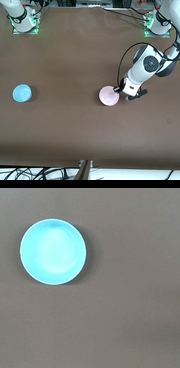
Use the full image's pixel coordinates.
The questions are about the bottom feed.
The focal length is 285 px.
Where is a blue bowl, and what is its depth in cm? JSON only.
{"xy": [53, 251], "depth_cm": 55.3}
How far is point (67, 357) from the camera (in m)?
0.60
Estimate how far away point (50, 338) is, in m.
0.60
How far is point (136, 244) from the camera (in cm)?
55.0
